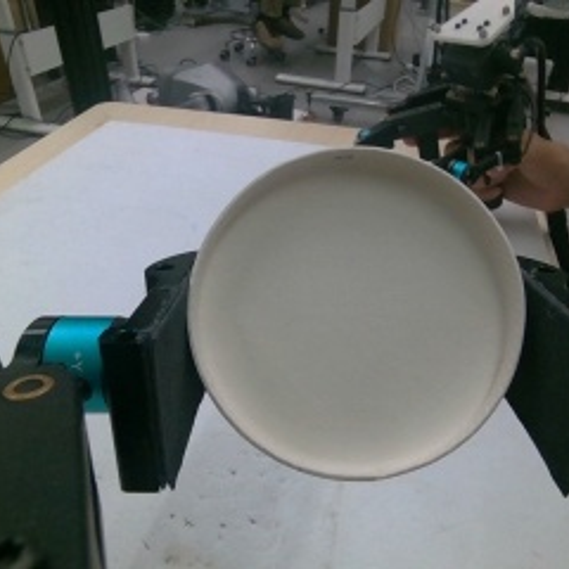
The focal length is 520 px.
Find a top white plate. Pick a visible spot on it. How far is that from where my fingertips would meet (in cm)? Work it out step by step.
Where the fingertips would meet: pixel (347, 318), depth ~ 11.4 cm
Top white plate: pixel (356, 299), depth ~ 9.2 cm
Forward = object depth - fingertip depth = 9.2 - 11.4 = -2.2 cm
Right of the fingertips ~ 0.0 cm
Down from the fingertips ~ -0.5 cm
Straight-line distance = sqrt(forward**2 + right**2 + down**2) = sqrt((-2.2)**2 + 0.0**2 + (-0.5)**2) = 2.3 cm
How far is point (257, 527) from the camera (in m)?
0.244
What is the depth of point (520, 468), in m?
0.276
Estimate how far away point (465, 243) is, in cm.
9.2
